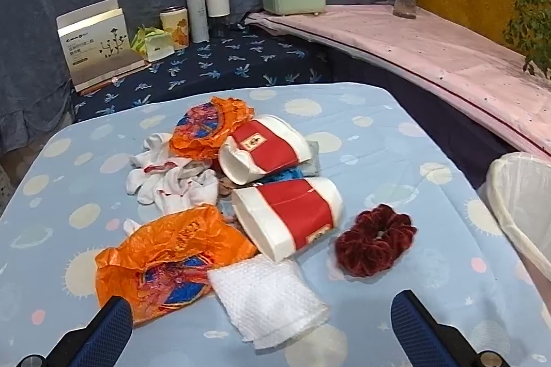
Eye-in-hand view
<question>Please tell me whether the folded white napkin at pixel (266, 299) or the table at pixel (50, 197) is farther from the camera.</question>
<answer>The table</answer>
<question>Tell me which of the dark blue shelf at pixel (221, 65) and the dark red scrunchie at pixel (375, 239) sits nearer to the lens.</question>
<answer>The dark red scrunchie</answer>
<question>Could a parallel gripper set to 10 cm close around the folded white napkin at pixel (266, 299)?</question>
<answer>Yes</answer>
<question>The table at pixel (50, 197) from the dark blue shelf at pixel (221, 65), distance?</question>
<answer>21.7 in</answer>
